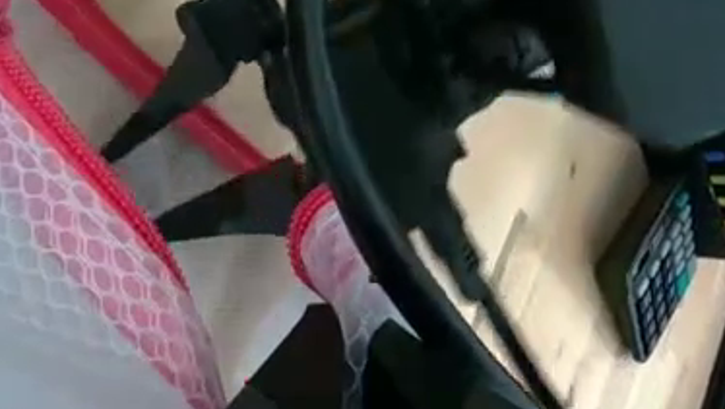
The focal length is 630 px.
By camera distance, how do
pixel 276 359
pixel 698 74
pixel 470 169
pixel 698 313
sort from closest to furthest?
1. pixel 276 359
2. pixel 698 74
3. pixel 470 169
4. pixel 698 313

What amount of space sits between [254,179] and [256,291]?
83 mm

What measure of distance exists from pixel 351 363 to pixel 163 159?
197 millimetres

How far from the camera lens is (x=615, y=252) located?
495 millimetres

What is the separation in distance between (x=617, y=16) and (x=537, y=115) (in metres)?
0.320

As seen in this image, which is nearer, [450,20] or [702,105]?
[702,105]

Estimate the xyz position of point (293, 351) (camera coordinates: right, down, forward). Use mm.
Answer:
(-9, 20, 83)

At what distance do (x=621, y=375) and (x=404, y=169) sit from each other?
1.433 feet

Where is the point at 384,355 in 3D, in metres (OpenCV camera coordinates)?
(0.003, 0.020, 0.083)

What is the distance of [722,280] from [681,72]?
0.605 meters

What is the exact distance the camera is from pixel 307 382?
0.073 metres

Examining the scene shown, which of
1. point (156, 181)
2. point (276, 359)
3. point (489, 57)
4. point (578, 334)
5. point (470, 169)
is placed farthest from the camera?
point (578, 334)

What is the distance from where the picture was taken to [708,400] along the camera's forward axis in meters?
0.651

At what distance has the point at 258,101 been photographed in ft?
0.969

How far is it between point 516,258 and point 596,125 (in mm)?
136

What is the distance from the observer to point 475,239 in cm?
40.8

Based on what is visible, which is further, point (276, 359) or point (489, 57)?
point (489, 57)

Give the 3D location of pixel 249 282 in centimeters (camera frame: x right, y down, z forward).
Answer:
(-5.5, 3.7, 29.5)

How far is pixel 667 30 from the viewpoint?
13.9 centimetres

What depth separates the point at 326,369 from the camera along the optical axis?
0.078 meters

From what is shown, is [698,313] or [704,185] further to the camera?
[698,313]

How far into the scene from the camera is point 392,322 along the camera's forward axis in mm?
95

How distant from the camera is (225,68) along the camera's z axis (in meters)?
0.210
